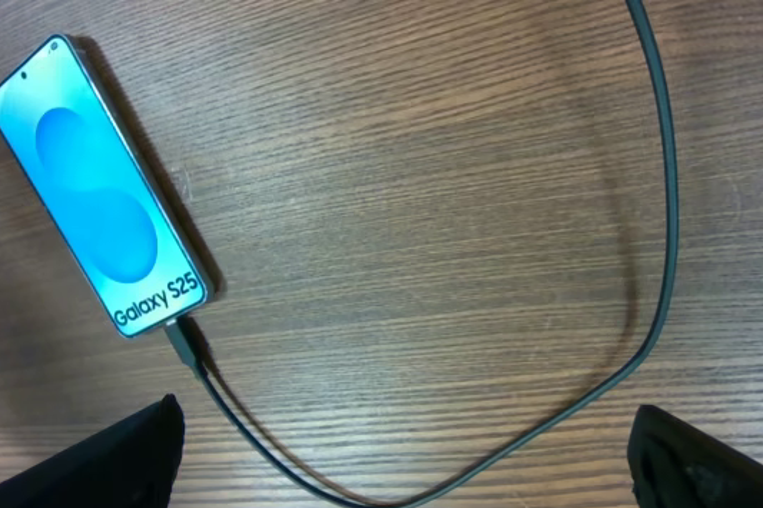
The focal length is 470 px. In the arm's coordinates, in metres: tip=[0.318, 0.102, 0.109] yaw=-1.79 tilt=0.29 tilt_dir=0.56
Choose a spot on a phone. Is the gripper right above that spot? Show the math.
Phone: at (49, 106)
Where the gripper would land: (462, 274)
Error right in the image ≈ -0.208 m
Error up in the image ≈ 0.075 m
Image right, in the arm's axes = (cos(yaw), sin(yaw)) = (cos(-1.79), sin(-1.79)) = (-0.217, -0.976)
Image up, in the arm's axes = (-sin(yaw), cos(yaw)) = (0.976, -0.217)
Move = error right * image right + error up * image up = -0.208 * (-0.217, -0.976) + 0.075 * (0.976, -0.217) = (0.118, 0.187) m
New position = tip + move = (0.318, 0.102) + (0.118, 0.187) = (0.436, 0.289) m
Distance to move = sqrt(0.118^2 + 0.187^2) = 0.221 m
Lined up (within 0.02 m)? 0.221 >= 0.02, so no
